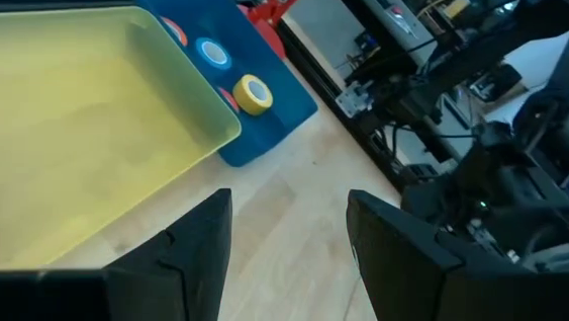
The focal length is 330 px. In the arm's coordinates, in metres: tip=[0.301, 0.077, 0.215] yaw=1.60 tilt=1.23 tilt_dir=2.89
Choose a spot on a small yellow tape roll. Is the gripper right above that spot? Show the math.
Small yellow tape roll: at (251, 92)
Where the gripper would land: below the picture
Gap right in the picture ≈ 0.112 m
Gap up in the picture ≈ 0.335 m
Picture right, in the arm's axes = (cos(yaw), sin(yaw)) = (cos(1.60), sin(1.60)) = (-0.029, 1.000)
Picture up, in the arm's axes = (-sin(yaw), cos(yaw)) = (-1.000, -0.029)
Move = gap right * picture right + gap up * picture up = 0.112 * (-0.029, 1.000) + 0.335 * (-1.000, -0.029) = (-0.338, 0.102) m
Goal = tip + move = (0.301, 0.077) + (-0.338, 0.102) = (-0.037, 0.179) m
Distance to move = sqrt((-0.338)^2 + 0.102^2) = 0.353 m
Lined up (within 0.02 m)? 0.353 >= 0.02, so no
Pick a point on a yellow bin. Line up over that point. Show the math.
Yellow bin: at (80, 112)
Where the gripper would land: below the picture
Gap right in the picture ≈ -0.072 m
Gap up in the picture ≈ 0.186 m
Picture right, in the arm's axes = (cos(yaw), sin(yaw)) = (cos(1.60), sin(1.60)) = (-0.029, 1.000)
Picture up, in the arm's axes = (-sin(yaw), cos(yaw)) = (-1.000, -0.029)
Move = gap right * picture right + gap up * picture up = -0.072 * (-0.029, 1.000) + 0.186 * (-1.000, -0.029) = (-0.184, -0.077) m
Goal = tip + move = (0.301, 0.077) + (-0.184, -0.077) = (0.117, 0.000) m
Distance to move = sqrt((-0.184)^2 + (-0.077)^2) = 0.199 m
Lined up before moving (within 0.02 m)? 0.199 >= 0.02, so no
